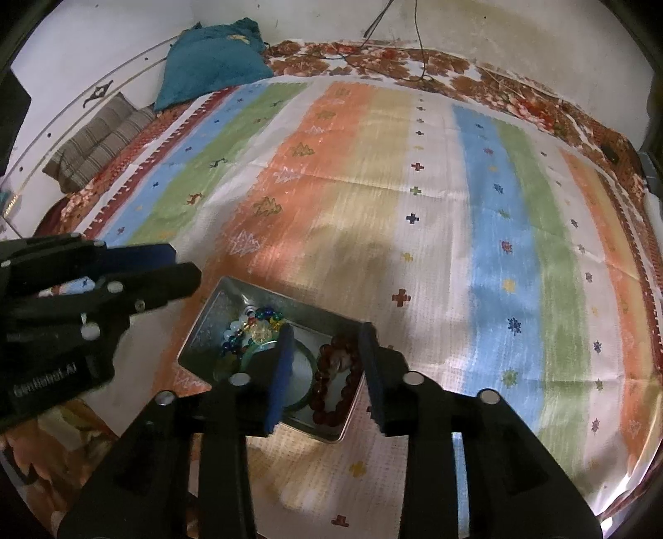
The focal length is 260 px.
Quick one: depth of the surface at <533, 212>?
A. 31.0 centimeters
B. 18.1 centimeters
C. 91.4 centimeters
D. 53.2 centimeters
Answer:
A.
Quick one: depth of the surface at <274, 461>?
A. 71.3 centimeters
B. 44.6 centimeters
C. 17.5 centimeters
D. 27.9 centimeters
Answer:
C.
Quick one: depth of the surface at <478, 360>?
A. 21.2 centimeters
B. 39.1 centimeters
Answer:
A.
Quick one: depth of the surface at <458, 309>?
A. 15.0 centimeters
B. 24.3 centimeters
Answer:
B.
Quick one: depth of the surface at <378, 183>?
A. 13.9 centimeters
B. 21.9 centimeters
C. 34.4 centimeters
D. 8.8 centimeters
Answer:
C.
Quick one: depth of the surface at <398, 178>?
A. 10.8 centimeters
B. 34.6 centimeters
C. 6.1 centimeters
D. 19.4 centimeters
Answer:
B.
